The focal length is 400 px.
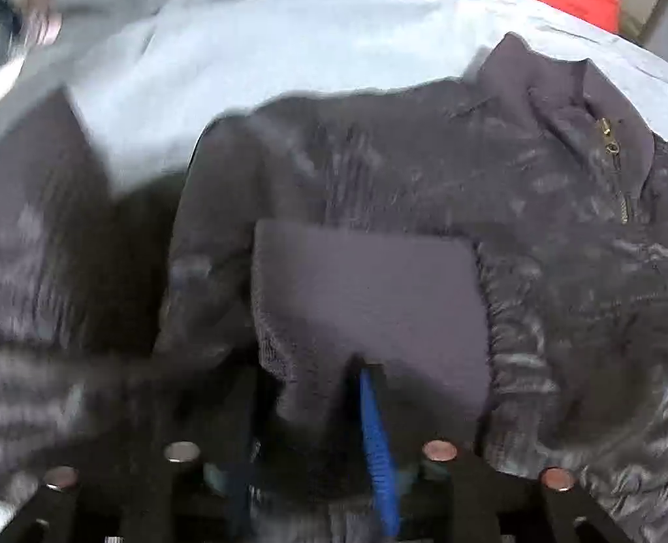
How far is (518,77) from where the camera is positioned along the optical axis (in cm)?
24.5

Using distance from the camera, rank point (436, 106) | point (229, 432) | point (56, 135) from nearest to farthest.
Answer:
point (229, 432) < point (56, 135) < point (436, 106)

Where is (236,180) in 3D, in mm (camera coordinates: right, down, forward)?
(-40, -38, 159)

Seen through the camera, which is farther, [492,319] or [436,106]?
[436,106]

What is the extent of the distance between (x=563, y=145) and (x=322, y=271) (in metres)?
0.190

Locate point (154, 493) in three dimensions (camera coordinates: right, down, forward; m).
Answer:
(-0.033, 0.042, 0.061)

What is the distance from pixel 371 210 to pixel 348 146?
0.133 ft

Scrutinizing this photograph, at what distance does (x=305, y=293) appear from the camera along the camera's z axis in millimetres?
137

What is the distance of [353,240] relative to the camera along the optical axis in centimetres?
16.0

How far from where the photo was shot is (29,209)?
0.120 m

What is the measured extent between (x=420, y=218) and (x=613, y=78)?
37.9 cm

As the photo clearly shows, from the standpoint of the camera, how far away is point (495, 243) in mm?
176

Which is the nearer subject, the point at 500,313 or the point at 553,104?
the point at 500,313

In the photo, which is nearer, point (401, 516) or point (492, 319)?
point (401, 516)

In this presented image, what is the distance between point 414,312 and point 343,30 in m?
0.276

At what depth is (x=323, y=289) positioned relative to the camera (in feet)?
0.461

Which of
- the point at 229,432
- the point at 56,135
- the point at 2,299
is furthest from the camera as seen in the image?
the point at 56,135

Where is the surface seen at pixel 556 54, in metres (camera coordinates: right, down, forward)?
(0.244, -0.231, 0.336)

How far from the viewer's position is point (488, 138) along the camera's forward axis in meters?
0.214

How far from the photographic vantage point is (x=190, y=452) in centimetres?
7.2

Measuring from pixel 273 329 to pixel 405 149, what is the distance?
4.89 inches

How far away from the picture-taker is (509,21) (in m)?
0.364

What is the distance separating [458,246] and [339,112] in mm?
96
